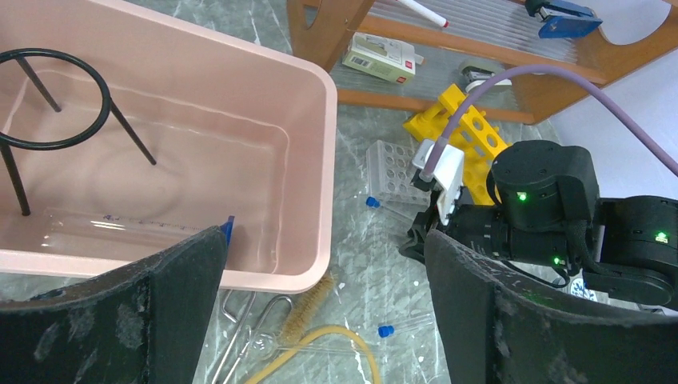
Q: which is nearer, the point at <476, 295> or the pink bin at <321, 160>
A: the point at <476, 295>
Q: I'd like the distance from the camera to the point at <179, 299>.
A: 10.5 cm
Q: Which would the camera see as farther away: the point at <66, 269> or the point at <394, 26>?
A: the point at <394, 26>
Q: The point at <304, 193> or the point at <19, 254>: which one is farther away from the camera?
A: the point at <304, 193>
